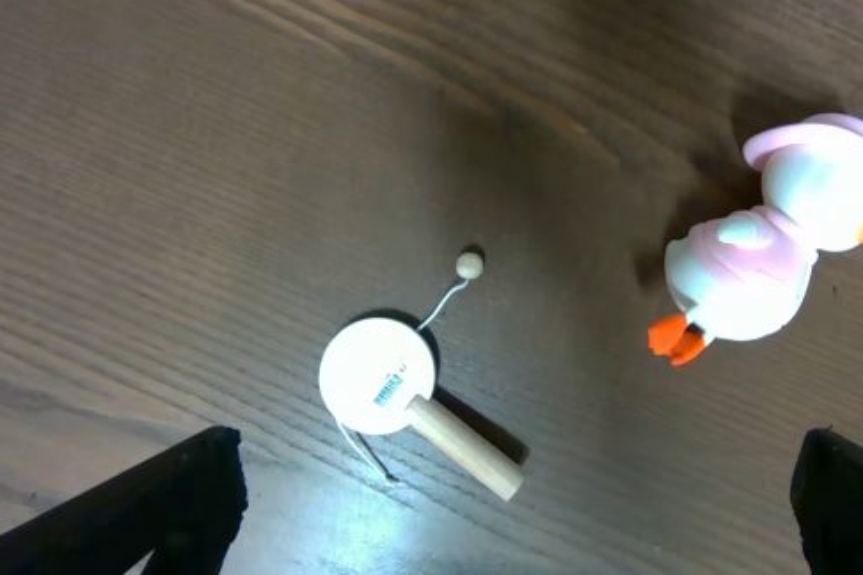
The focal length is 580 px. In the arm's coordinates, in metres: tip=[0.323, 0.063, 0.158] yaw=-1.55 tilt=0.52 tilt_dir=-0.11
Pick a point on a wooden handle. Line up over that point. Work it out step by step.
Wooden handle: pixel (441, 426)
Spot straight below the gripper: (479, 352)
Gap right in the picture: about -0.016 m
Gap up in the picture: about -0.031 m
Picture right, in the arm's axes = (cos(yaw), sin(yaw)) = (cos(-1.55), sin(-1.55)) = (0.021, -1.000)
Picture up, in the arm's axes = (-sin(yaw), cos(yaw)) = (1.000, 0.021)
Move = gap right * picture right + gap up * picture up = -0.016 * (0.021, -1.000) + (-0.031) * (1.000, 0.021) = (-0.031, 0.015) m
New position = tip + move = (0.323, 0.063) + (-0.031, 0.015) = (0.292, 0.078) m
Length of the move = sqrt((-0.031)^2 + 0.015^2) = 0.034 m
Lined up before moving (within 0.02 m)? 0.034 >= 0.02, so no
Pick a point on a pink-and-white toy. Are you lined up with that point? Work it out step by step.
Pink-and-white toy: pixel (835, 181)
Spot straight below the gripper: (479, 352)
Gap right in the picture: about 0.136 m
Gap up in the picture: about 0.071 m
Picture right, in the arm's axes = (cos(yaw), sin(yaw)) = (cos(-1.55), sin(-1.55)) = (0.021, -1.000)
Picture up, in the arm's axes = (-sin(yaw), cos(yaw)) = (1.000, 0.021)
Move = gap right * picture right + gap up * picture up = 0.136 * (0.021, -1.000) + 0.071 * (1.000, 0.021) = (0.074, -0.135) m
New position = tip + move = (0.323, 0.063) + (0.074, -0.135) = (0.397, -0.072) m
Length of the move = sqrt(0.074^2 + (-0.135)^2) = 0.154 m
Lined up (within 0.02 m)? 0.154 >= 0.02, so no
